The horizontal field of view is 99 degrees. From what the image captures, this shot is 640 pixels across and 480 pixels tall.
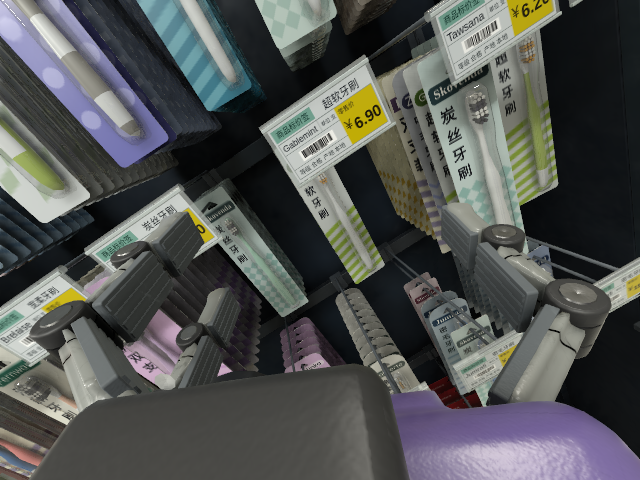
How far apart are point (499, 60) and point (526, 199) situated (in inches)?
7.35

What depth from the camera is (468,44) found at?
0.184 m

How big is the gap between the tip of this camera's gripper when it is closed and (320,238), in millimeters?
430

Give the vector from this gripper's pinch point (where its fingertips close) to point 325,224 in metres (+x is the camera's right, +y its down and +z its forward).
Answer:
(0.006, -0.025, 0.239)

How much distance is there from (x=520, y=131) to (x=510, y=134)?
0.013 m

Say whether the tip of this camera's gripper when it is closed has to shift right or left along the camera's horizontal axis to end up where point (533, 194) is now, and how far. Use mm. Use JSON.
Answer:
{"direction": "right", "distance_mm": 295}

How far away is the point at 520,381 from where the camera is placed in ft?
0.216

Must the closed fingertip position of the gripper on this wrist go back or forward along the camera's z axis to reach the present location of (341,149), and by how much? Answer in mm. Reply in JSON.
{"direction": "forward", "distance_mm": 42}

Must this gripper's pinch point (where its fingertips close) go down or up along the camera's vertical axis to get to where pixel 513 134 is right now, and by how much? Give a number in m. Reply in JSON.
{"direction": "up", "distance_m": 0.133}

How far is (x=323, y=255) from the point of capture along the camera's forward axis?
60.1cm

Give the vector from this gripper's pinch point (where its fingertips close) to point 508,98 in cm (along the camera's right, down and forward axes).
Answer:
(21.8, -16.8, 16.4)

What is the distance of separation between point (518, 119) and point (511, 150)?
0.036 meters

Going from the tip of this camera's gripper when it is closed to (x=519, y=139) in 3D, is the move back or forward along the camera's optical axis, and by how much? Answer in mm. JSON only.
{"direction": "forward", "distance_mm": 187}

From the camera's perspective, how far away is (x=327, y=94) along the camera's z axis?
181 mm

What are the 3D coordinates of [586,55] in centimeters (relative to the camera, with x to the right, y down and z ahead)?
(31.9, -22.1, 32.6)

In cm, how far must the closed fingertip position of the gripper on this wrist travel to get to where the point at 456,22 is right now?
17.0

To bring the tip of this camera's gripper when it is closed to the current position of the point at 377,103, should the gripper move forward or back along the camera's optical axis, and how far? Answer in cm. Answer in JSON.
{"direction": "forward", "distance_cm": 3.4}

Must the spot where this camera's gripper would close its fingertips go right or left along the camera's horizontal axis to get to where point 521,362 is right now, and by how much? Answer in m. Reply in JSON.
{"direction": "right", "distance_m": 0.049}

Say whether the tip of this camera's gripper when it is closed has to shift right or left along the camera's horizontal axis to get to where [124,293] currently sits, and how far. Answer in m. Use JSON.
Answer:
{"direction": "left", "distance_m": 0.071}

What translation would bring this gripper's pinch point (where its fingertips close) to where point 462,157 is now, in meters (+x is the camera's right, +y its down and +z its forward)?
(0.133, -0.081, 0.104)
